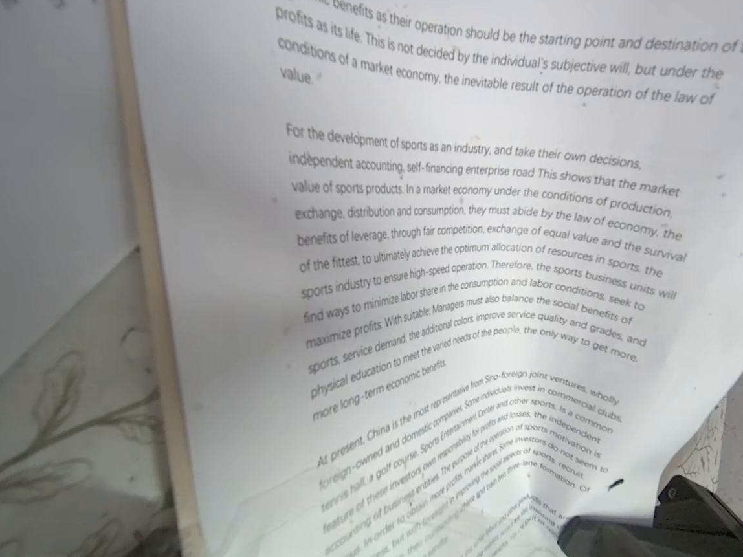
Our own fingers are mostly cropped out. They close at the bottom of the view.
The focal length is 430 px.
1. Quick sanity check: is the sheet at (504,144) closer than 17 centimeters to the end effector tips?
Yes
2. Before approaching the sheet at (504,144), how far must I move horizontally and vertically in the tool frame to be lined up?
4.3 centimeters right, 6.6 centimeters up
